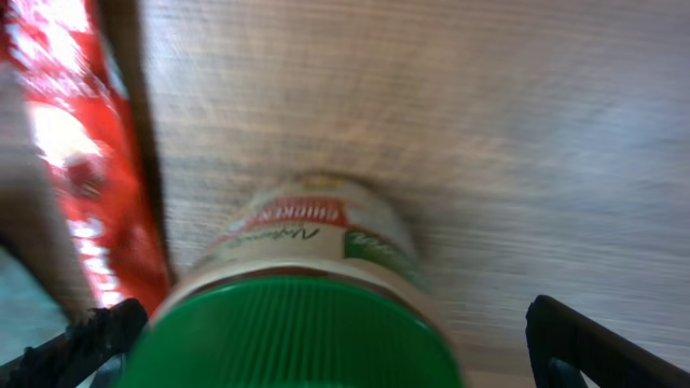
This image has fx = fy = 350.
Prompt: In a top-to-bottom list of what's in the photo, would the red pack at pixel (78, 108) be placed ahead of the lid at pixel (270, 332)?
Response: Yes.

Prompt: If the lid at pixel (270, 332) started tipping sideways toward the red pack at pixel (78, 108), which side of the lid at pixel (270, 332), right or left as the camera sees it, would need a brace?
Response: Left.

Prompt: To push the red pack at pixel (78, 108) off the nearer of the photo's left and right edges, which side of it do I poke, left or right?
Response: Right.

